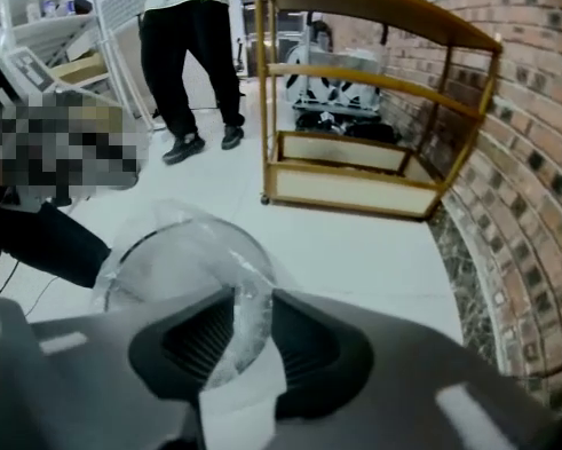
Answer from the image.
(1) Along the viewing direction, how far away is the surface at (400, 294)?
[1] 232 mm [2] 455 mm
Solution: [2] 455 mm
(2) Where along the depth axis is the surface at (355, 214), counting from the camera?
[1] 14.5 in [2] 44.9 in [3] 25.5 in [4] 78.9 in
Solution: [3] 25.5 in
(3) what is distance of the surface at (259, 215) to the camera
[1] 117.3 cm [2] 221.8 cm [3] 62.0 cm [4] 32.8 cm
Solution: [3] 62.0 cm
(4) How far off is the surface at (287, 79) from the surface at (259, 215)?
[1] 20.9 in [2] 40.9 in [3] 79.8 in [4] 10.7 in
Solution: [2] 40.9 in
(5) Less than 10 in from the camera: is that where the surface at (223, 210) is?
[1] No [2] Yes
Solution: [1] No
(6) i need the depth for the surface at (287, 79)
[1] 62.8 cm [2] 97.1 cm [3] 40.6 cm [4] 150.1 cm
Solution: [2] 97.1 cm
